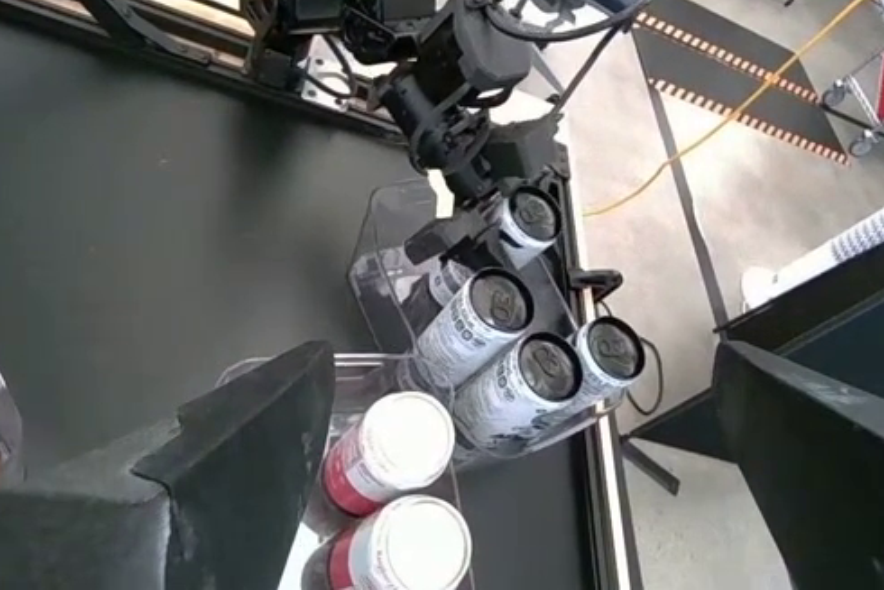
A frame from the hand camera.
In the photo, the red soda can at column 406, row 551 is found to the left of the gripper.
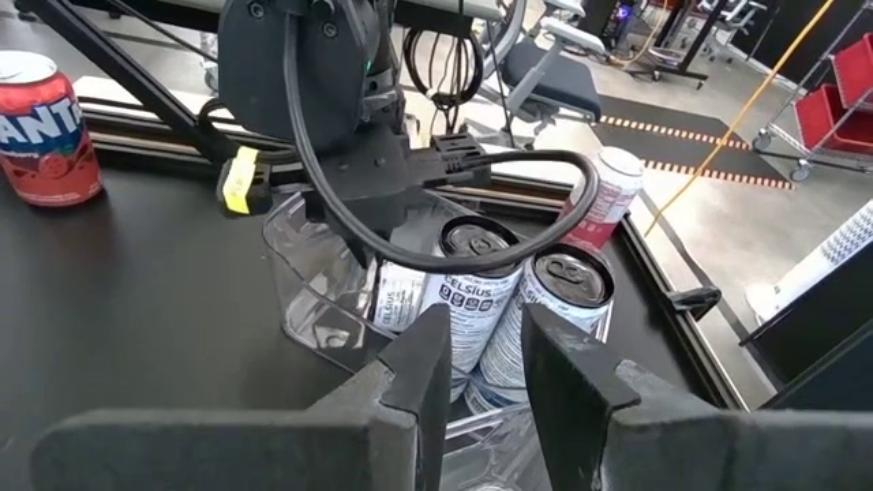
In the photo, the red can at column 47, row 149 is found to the left of the gripper.
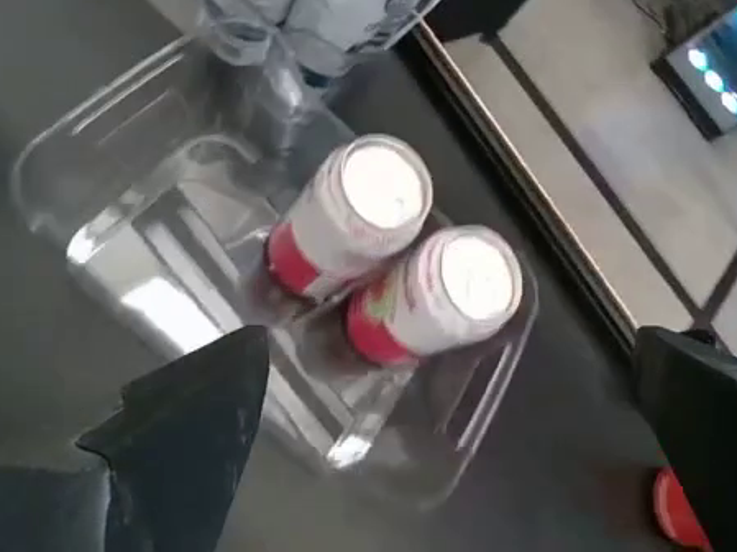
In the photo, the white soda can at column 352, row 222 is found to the left of the gripper.
